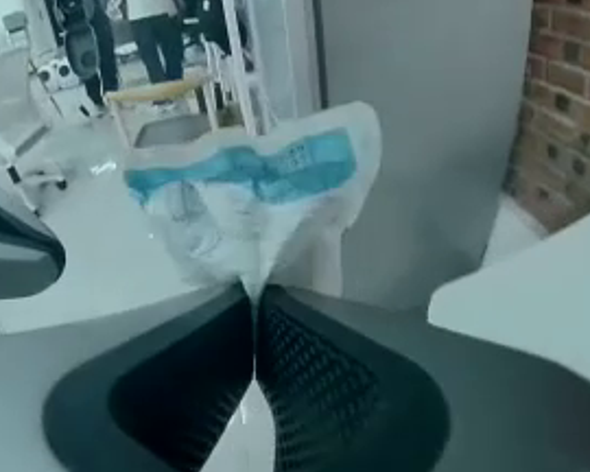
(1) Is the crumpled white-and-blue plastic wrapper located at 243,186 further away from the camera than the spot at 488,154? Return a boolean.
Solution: False
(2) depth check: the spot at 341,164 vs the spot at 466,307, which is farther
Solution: The spot at 466,307.
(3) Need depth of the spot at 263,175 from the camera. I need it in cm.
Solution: 11.3 cm.
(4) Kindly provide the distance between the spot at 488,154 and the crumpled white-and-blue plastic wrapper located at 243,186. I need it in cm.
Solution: 78.4 cm.
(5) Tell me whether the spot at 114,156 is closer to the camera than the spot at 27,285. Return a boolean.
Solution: False
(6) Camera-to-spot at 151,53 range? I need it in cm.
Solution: 210.0 cm.
